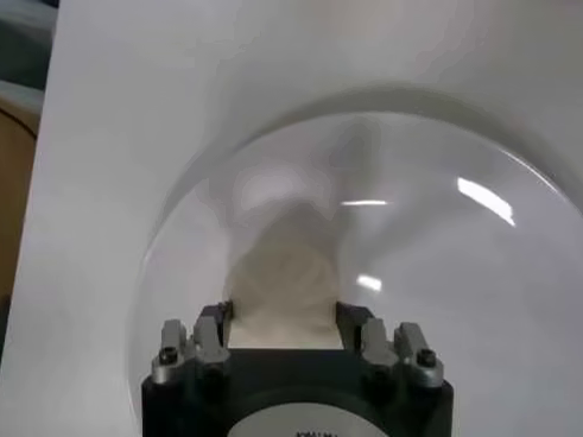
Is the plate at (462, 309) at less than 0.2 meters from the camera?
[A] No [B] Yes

[A]

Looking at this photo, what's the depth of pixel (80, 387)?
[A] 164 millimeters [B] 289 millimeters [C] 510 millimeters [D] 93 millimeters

[B]

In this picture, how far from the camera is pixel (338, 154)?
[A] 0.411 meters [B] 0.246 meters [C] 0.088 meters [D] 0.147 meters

[B]

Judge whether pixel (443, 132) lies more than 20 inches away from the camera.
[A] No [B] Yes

[A]

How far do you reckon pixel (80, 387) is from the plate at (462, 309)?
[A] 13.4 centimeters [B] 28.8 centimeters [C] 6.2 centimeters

[B]

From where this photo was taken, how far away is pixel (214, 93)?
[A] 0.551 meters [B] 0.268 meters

[B]

